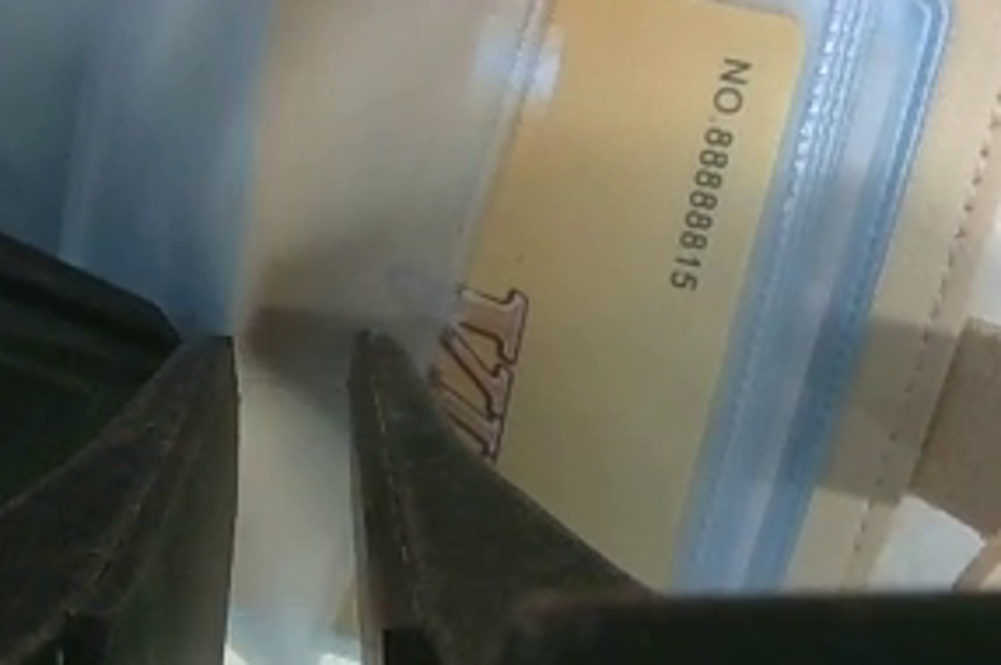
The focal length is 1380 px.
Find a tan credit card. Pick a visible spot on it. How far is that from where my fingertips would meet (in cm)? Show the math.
Where the fingertips would meet: at (289, 371), depth ≈ 14.9 cm
Tan credit card: at (582, 358), depth ≈ 15.1 cm
Ahead = object depth - fingertip depth = 15.1 - 14.9 = 0.2 cm
Right of the fingertips ≈ 3.2 cm
Down from the fingertips ≈ -0.1 cm
Straight-line distance = sqrt(ahead^2 + right^2 + down^2) = sqrt(0.2^2 + 3.2^2 + (-0.1)^2) = 3.2 cm
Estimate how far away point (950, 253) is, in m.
0.144
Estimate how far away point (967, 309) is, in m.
0.146
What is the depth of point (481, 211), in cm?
14.7
